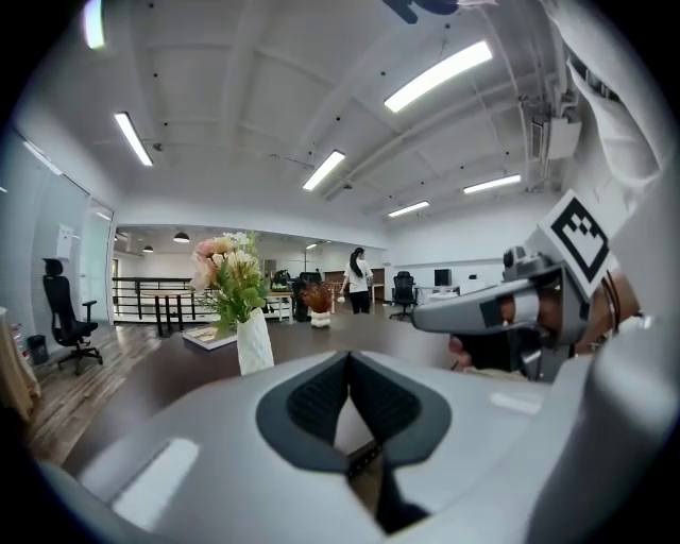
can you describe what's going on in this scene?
it's a wide fisheye view of a bright office with white ceilings and long strip lights. a grey gripper with black fingers is in the foreground over a dark table with flowers on it, and another grey device with a black and white marker is on the right. someone with long dark hair and a white top is standing further back near some desks and chairs.
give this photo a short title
gripper's view of an open office
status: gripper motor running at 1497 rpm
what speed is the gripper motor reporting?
the gripper motor is reporting 1497 rpm.
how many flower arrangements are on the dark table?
two
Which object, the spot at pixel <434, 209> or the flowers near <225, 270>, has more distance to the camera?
the spot at pixel <434, 209>
